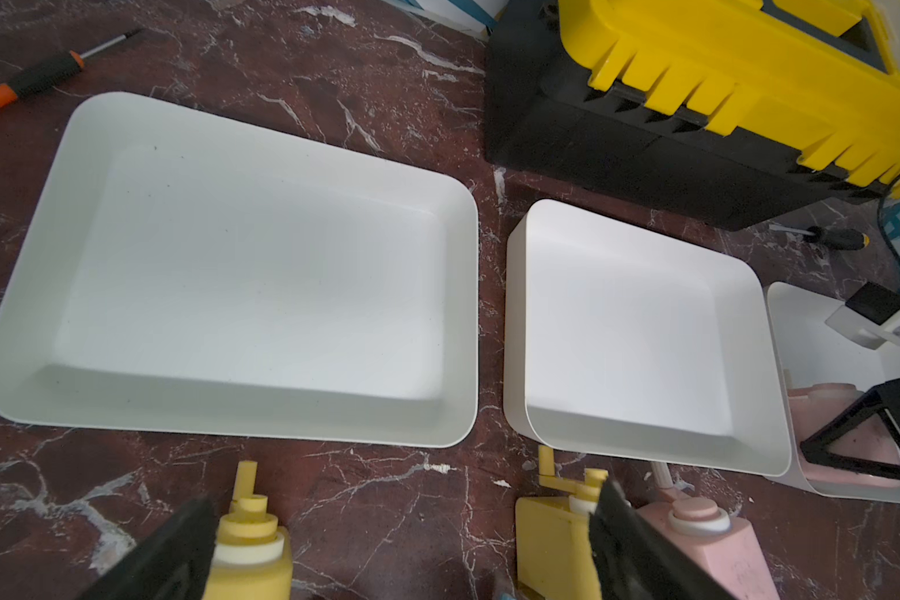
Test item: indicate whether the toolbox at <722, 84> is located left or right of the gripper.
right

What is the lateral distance, with direction, from the gripper tips to the screwdriver at <58, 68>? (Unit: centimeters)
left by 23.5 cm

how far forward along the gripper's axis is the screwdriver at <58, 68> relative to the finger tips
(Unit: centimeters)
roughly 23.9 cm

Is the toolbox at <722, 84> higher or lower than the gripper's aim point in the wrist camera, and by what distance? (Unit: centimeters)
up by 8.7 cm

What's the image-vertical offset of the screwdriver at <58, 68> from the gripper's line in the wrist camera? (Unit: centimeters)
up by 9.7 cm

